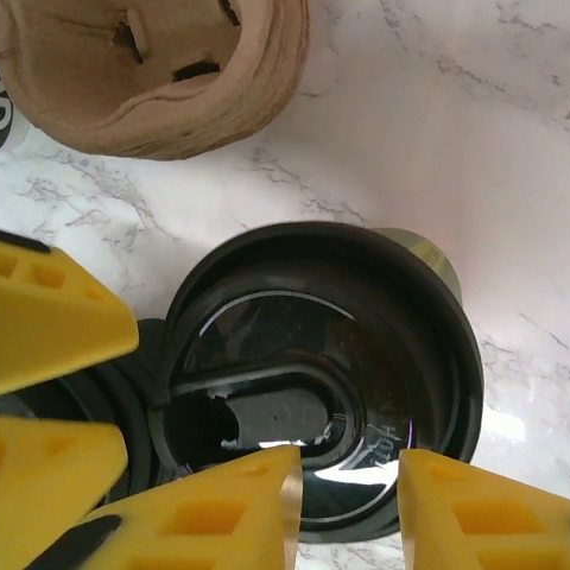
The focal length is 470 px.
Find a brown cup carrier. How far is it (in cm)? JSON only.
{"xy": [146, 59], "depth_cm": 19.5}
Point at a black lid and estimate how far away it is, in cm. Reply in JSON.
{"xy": [324, 368], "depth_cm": 10.6}
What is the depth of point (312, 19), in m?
0.21
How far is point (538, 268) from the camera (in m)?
0.20
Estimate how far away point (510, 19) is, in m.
0.18
